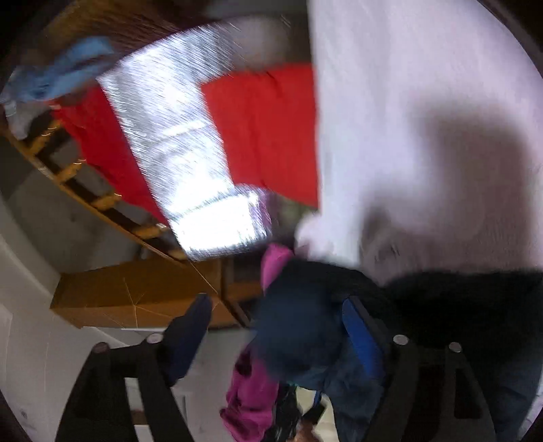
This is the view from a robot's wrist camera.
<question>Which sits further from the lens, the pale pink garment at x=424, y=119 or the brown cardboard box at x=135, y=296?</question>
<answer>Probably the brown cardboard box.</answer>
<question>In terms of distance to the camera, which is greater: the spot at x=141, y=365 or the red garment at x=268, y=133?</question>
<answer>The red garment at x=268, y=133, it's more distant.</answer>
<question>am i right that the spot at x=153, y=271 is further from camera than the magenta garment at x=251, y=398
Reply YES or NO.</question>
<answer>YES.</answer>
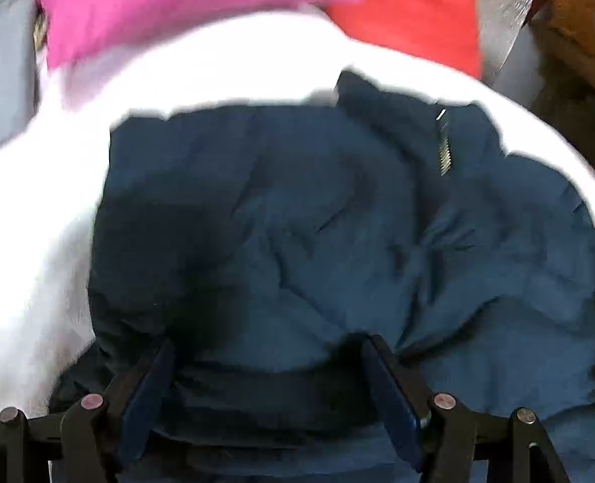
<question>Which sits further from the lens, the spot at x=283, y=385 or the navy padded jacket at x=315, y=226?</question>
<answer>Probably the navy padded jacket at x=315, y=226.</answer>
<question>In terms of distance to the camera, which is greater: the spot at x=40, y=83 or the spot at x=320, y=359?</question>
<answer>The spot at x=40, y=83, it's more distant.</answer>
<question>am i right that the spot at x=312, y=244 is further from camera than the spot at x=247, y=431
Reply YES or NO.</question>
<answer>YES.</answer>
